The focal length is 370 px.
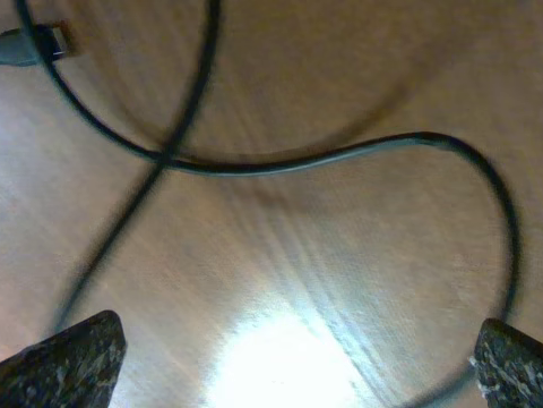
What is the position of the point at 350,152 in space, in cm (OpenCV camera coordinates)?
(4.0, -2.6, 18.2)

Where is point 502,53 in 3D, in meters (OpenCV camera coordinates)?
(0.103, -0.067, 0.153)

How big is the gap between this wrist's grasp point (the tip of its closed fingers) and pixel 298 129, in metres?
0.11

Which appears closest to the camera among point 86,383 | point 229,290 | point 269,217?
point 86,383

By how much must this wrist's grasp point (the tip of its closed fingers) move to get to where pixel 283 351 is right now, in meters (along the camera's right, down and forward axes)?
(0.000, 0.063, 0.147)

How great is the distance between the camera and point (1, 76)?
19.4 centimetres

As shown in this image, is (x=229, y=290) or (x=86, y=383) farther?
(x=229, y=290)

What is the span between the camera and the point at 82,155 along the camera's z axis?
0.21 metres

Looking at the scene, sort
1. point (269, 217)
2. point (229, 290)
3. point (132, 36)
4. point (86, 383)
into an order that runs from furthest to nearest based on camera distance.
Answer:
point (229, 290) > point (269, 217) > point (132, 36) > point (86, 383)

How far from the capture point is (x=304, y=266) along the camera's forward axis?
0.21m

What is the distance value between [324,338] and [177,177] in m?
0.13

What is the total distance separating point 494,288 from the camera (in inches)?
7.86

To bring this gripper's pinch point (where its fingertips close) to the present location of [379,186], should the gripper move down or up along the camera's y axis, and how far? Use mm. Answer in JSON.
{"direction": "up", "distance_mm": 43}

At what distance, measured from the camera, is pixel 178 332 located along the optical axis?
0.25 meters

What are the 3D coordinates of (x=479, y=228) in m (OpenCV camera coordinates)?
(0.111, 0.013, 0.187)

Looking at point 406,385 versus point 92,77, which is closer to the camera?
point 92,77

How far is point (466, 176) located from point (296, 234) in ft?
0.31

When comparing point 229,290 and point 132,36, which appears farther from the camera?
point 229,290

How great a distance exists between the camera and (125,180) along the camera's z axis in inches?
8.17

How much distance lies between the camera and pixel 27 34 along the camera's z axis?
177 mm

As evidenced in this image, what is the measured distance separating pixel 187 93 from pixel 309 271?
11.6 centimetres

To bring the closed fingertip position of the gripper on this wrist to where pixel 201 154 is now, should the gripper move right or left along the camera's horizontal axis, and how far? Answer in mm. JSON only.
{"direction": "left", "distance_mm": 44}

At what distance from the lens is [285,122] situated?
181mm

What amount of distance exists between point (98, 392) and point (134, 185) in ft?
0.45

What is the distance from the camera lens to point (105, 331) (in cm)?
9.0

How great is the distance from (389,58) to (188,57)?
3.66 inches
